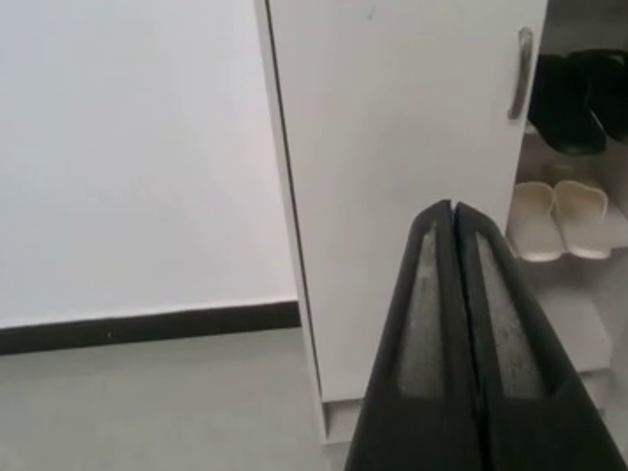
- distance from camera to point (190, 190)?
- Around 106.3 centimeters.
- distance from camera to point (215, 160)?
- Around 102.2 centimeters.
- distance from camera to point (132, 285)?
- Around 121.5 centimeters.
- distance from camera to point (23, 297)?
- Around 122.5 centimeters.
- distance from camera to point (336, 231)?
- Around 72.6 centimeters.
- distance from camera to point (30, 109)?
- Around 96.2 centimeters.
